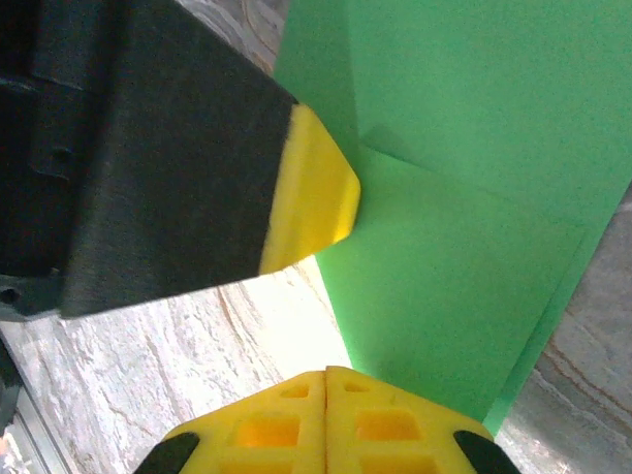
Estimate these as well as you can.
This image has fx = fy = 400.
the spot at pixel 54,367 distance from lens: 0.25 meters
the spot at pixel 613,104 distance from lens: 0.08 meters
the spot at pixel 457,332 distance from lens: 0.10 meters
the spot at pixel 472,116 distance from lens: 0.09 meters
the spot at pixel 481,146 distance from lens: 0.09 meters
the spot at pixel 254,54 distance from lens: 0.13 meters
